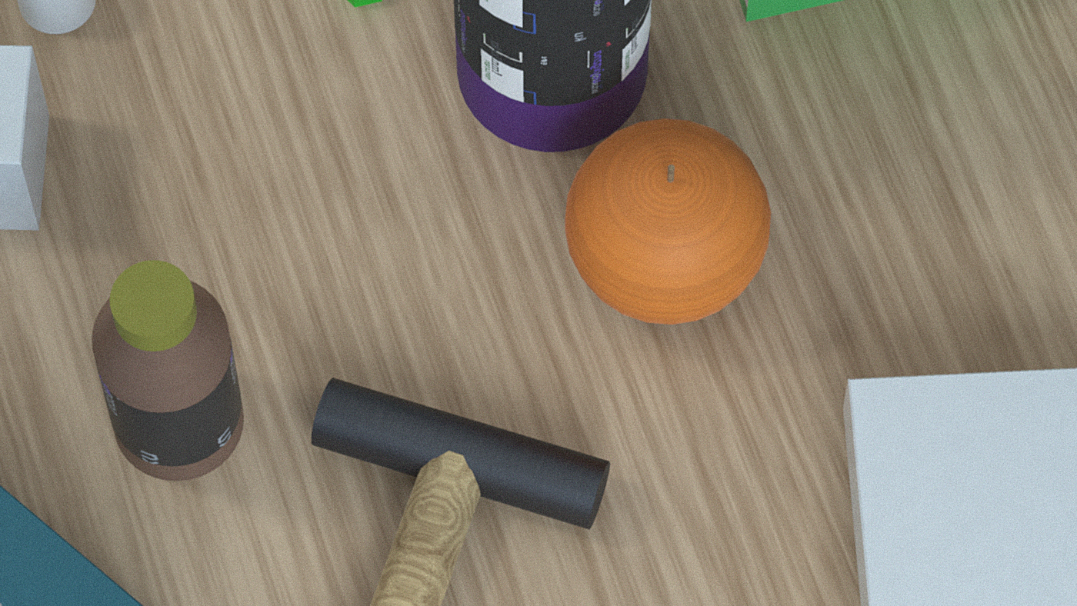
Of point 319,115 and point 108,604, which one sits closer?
point 108,604

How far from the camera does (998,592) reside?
1456mm

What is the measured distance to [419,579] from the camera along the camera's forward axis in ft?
4.802

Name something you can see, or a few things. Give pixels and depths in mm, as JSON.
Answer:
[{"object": "hammer", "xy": [450, 479], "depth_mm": 1480}]

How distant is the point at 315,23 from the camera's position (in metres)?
1.588

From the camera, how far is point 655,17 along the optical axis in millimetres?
1589

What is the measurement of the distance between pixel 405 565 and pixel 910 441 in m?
0.194

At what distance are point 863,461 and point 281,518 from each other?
22.0 cm

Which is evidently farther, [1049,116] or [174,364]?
[1049,116]

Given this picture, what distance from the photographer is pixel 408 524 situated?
1475mm

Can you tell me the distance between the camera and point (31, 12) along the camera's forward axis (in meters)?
1.573

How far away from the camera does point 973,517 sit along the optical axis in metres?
1.469

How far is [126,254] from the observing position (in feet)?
5.072

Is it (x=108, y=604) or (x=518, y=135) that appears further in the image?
(x=518, y=135)

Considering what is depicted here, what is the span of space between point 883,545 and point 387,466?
189 millimetres

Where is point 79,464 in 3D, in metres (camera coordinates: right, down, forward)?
(-0.174, 0.062, 1.510)

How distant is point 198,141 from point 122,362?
0.162 m

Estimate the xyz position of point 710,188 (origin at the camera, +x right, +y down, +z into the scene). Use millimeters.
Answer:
(64, -43, 1479)
